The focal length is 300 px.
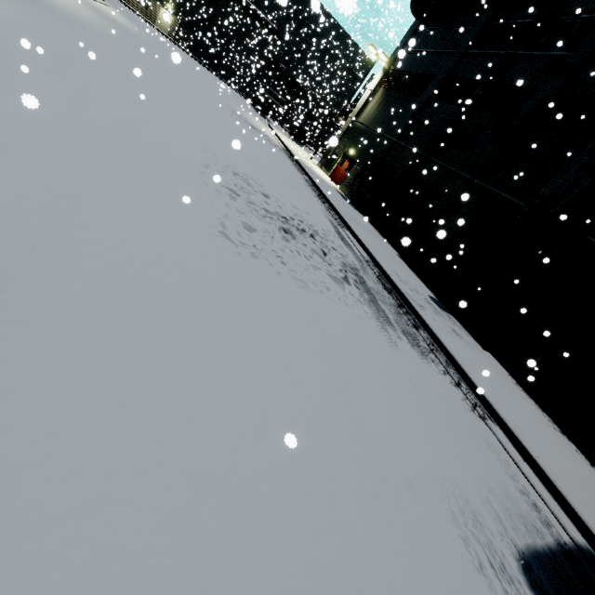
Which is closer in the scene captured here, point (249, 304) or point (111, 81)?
point (249, 304)

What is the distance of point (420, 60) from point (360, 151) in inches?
276

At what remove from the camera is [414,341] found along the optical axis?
7.64 meters

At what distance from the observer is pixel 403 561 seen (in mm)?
2705

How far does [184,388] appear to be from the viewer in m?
2.67

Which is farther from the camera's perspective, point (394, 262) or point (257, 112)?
point (257, 112)

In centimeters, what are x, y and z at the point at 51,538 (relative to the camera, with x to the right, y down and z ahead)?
(-128, 126, 155)

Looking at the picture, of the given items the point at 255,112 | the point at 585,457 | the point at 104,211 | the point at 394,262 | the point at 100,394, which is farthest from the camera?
the point at 255,112

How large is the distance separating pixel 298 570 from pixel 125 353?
2.15m

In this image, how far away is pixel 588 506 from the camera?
5758 millimetres

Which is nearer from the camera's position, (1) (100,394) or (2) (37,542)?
(2) (37,542)

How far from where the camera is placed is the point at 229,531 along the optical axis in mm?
2055

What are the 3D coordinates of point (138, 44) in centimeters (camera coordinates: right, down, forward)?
(-955, -1526, 1792)

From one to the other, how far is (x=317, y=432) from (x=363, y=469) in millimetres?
649

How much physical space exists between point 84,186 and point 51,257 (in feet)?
5.55

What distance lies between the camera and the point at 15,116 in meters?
4.23

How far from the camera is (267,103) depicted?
3834cm

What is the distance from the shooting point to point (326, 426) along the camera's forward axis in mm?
3404

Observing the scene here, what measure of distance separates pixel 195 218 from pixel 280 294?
2036 mm

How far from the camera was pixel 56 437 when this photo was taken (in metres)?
1.87

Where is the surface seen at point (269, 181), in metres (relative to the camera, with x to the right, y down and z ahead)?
(-1.08, -4.42, 11.37)

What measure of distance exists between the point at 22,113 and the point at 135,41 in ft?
63.3

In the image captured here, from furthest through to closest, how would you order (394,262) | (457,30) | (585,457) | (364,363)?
(457,30)
(394,262)
(585,457)
(364,363)
